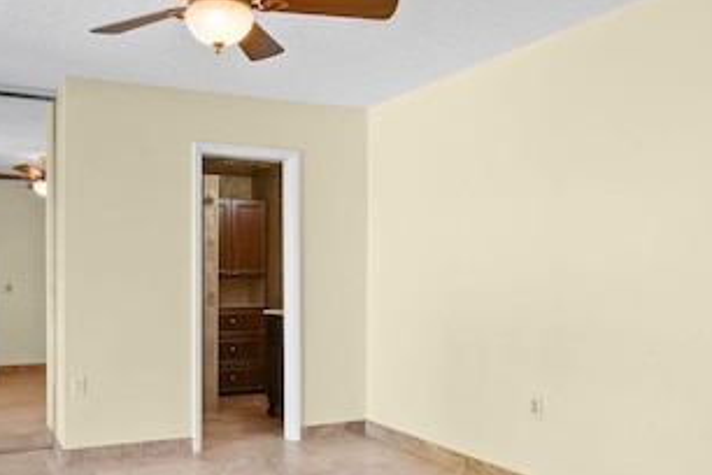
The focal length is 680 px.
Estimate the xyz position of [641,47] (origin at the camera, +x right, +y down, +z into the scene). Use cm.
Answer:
(126, -86, 361)

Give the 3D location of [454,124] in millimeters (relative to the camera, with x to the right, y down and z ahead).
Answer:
(571, -694, 4616)

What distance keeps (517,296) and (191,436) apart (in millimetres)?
2249

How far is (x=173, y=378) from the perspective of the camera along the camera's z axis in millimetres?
4364

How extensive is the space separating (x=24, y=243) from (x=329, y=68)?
7.93 feet

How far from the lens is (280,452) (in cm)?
455

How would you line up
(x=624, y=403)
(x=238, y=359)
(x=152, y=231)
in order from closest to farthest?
(x=624, y=403)
(x=152, y=231)
(x=238, y=359)

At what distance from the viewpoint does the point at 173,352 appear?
4377 mm

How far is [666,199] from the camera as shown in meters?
3.45

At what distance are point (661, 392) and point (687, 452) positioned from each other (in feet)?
0.91

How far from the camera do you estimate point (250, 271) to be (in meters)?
6.98

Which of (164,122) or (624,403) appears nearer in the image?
(624,403)

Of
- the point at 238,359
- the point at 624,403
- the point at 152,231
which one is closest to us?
the point at 624,403

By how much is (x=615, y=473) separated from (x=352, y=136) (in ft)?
9.54

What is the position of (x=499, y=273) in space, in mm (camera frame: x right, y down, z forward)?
(791, 229, 4240)

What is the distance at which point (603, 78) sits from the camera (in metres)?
3.76

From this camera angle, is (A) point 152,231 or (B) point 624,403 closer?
(B) point 624,403

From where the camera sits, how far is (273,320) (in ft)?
19.3

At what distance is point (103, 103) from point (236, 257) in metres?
2.92

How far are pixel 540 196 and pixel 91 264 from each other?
8.78 ft

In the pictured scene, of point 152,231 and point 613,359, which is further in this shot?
point 152,231

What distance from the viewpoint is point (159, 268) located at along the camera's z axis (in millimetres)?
4368

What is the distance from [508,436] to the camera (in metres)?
4.09
